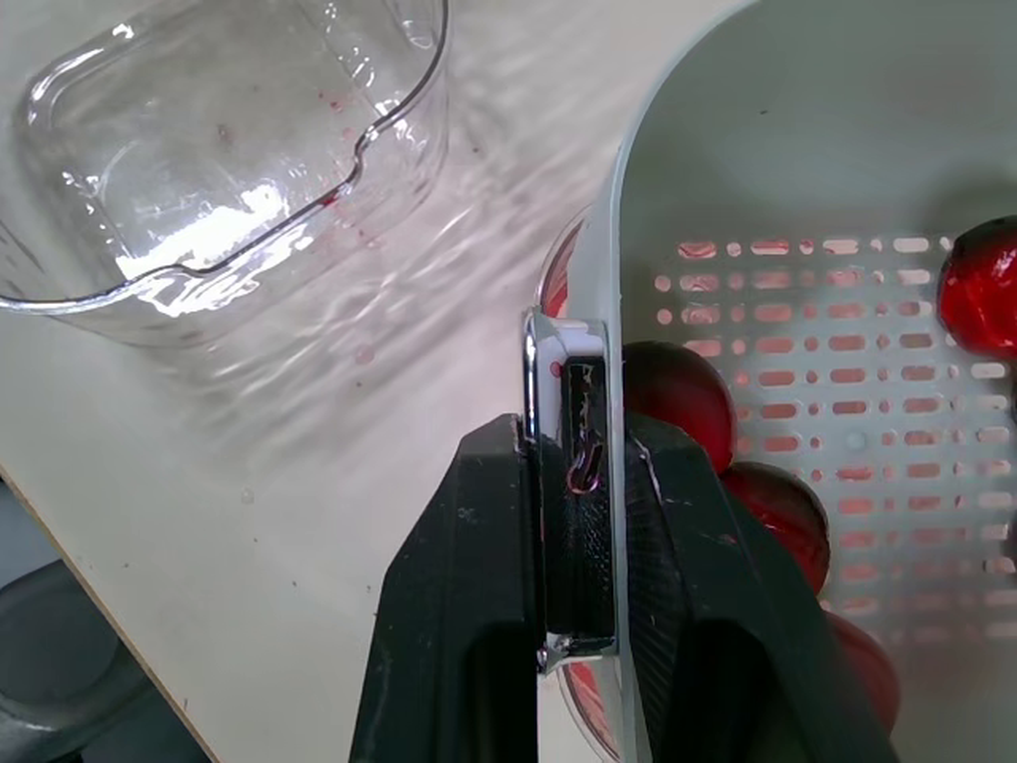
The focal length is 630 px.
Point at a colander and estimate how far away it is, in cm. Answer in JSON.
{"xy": [814, 151], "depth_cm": 12.2}
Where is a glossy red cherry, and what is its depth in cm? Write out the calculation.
Location: (788, 509)
Endpoints: (746, 462), (828, 560)
Span in pixels = sqrt((828 - 746)**2 + (560 - 462)**2) = 128 px
Physical span ~ 2.5 cm
Distance from the camera = focal length * physical span / span in pixels = 630 * 2.5 / 128 = 12.3 cm
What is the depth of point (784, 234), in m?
0.14
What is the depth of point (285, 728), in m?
0.20
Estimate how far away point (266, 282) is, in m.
0.22
